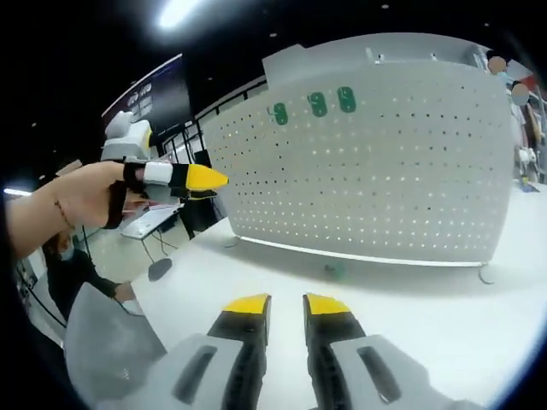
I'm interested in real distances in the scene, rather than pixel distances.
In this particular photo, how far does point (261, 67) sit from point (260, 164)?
351.7 cm

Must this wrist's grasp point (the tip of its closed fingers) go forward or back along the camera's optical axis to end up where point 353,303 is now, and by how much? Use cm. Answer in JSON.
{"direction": "forward", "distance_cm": 13.2}

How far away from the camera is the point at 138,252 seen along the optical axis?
2.323 metres

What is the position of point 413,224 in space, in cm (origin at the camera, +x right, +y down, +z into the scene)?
(23.0, 2.6, 26.2)

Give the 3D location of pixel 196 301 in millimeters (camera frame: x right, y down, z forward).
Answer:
(-195, 204, 330)

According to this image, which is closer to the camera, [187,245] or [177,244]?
[187,245]

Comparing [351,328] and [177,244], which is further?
[177,244]

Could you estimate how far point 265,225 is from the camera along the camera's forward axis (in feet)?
1.542

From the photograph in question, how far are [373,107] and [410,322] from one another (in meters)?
0.337

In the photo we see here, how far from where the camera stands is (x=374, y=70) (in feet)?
0.622

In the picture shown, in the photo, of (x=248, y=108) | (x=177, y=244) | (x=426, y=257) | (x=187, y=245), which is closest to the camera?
(x=426, y=257)

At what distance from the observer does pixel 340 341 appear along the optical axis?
5.8 cm

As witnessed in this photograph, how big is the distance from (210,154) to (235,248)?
0.285m

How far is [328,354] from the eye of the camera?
5.1 cm

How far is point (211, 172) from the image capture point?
0.220m

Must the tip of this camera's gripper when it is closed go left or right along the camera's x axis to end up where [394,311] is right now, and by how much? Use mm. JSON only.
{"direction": "right", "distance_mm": 165}

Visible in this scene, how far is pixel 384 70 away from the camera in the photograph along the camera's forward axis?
181 mm

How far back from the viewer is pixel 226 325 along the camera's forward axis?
0.230ft

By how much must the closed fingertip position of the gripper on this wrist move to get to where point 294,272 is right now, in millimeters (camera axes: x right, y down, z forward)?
(11, 80, 241)

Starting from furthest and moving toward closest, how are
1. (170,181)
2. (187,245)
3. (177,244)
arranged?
(177,244), (187,245), (170,181)

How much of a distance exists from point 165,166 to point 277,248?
1.158ft

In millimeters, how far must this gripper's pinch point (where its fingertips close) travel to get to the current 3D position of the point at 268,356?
178

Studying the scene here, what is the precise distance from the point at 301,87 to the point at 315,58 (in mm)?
2825

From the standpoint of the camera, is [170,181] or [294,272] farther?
[294,272]

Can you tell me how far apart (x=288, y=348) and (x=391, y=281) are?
21.4 cm

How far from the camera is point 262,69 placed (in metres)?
2.758

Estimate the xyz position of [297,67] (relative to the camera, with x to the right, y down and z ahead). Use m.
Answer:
(0.221, -2.297, 2.237)
